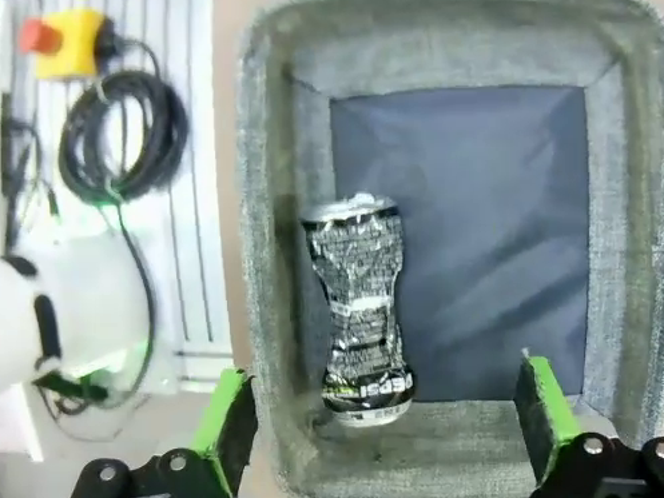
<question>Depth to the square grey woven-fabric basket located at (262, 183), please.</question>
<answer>24.7 cm</answer>
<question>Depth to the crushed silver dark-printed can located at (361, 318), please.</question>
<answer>27.4 cm</answer>
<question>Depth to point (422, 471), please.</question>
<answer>27.4 cm</answer>
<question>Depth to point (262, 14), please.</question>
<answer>22.6 cm</answer>
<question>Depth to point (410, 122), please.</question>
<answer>29.3 cm</answer>
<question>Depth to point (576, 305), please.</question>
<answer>28.1 cm</answer>
